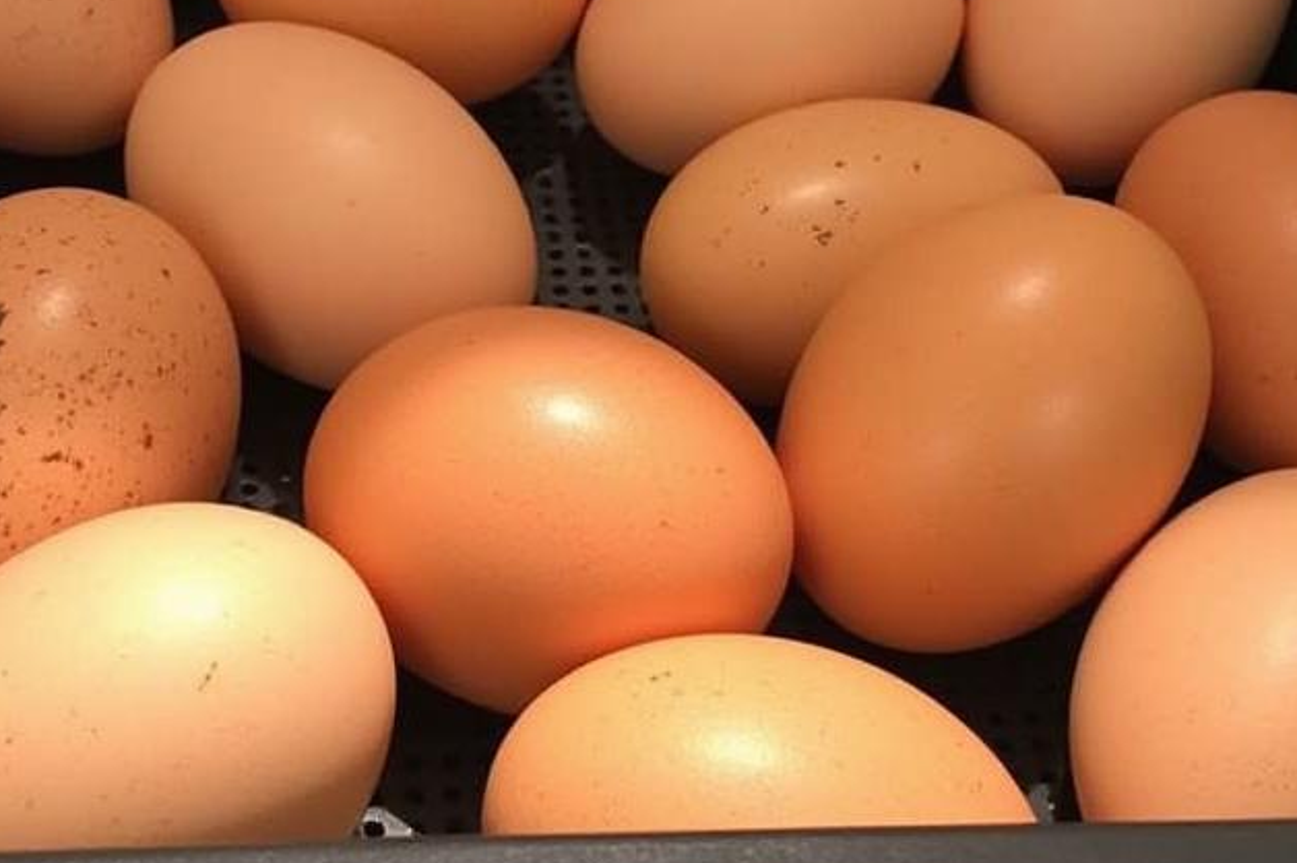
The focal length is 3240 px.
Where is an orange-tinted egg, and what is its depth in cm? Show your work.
Pixel: (742, 748)
Edges: (500, 744), (1002, 764)
Size in pixels = sqrt((1002 - 500)^2 + (764 - 744)^2) = 502 px
Physical size ≈ 5.2 cm
Depth = focal length * physical size / size in pixels = 3240 * 5.2 / 502 = 33.6 cm
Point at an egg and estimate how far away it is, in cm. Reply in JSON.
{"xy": [129, 696], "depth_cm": 32.7}
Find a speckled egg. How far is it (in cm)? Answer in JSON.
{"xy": [27, 389], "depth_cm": 36.5}
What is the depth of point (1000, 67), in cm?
43.3
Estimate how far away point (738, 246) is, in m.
0.40
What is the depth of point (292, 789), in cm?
33.1
